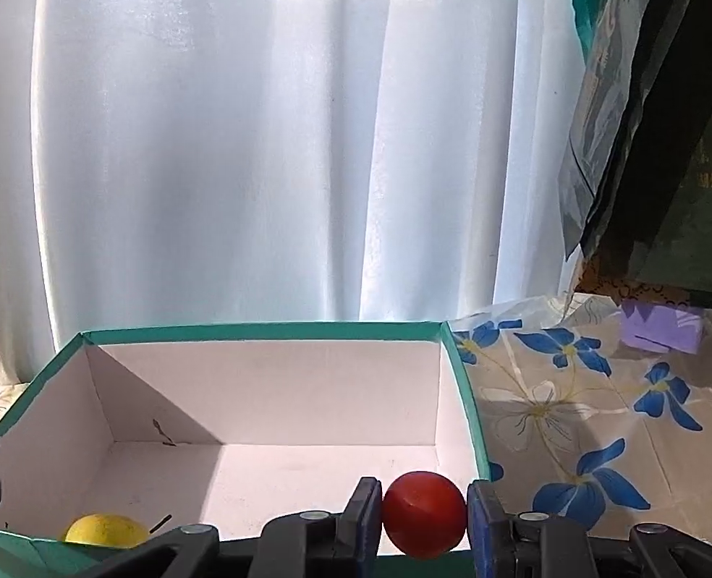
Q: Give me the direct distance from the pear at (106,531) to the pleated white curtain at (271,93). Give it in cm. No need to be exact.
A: Roughly 40 cm.
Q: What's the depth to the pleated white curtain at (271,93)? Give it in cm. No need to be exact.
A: Roughly 49 cm.
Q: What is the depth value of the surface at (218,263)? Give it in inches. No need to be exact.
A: Roughly 22 in.
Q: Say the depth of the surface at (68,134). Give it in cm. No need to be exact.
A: Roughly 44 cm.
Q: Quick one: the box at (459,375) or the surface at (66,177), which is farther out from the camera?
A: The surface at (66,177).
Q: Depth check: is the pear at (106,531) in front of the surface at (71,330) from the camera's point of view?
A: Yes.
